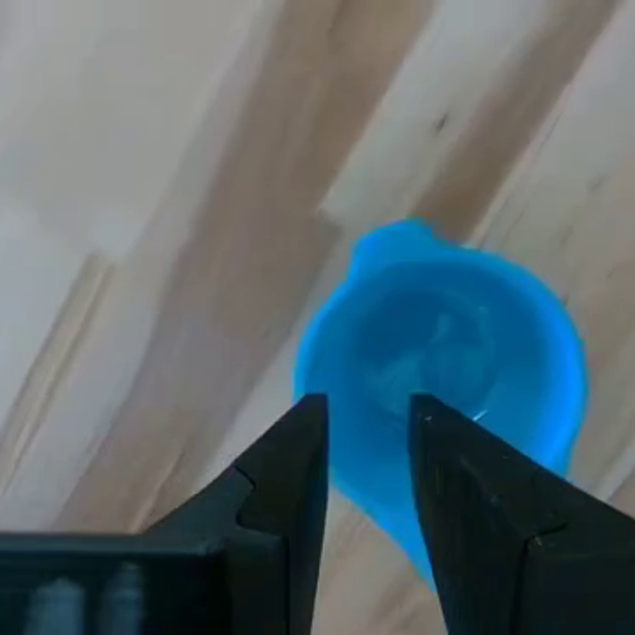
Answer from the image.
> Along the approach axis only, how far from the fingertips to the light blue cup at 447,367? Tell me briefly.
2.5 inches or so.
> Which side would I find the light blue cup at 447,367 on relative to my fingers, left or right? Answer in a sentence.
Pretty sure it's right.
